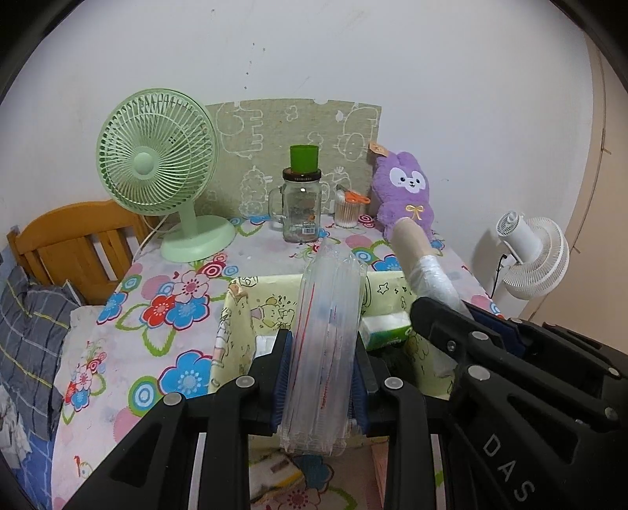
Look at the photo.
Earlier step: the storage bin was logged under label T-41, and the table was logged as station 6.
Prompt: depth of the spot at (x=431, y=275)
Reply in plain English.
Response: The camera is 4.5 inches from the spot at (x=431, y=275).

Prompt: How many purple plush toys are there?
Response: Just one

Prompt: please estimate depth for the green desk fan at (x=157, y=165)
Reply in plain English.
Response: About 10.4 inches.

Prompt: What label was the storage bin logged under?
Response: T-41

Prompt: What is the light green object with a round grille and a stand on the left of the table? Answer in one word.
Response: Fan

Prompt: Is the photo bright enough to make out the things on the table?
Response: Yes, it's well lit

Prompt: quick check: the cotton-swab holder at (x=347, y=210) or the yellow cartoon-print fabric bin at (x=240, y=314) closer to cam? Reply in plain English.
Response: Should be the yellow cartoon-print fabric bin.

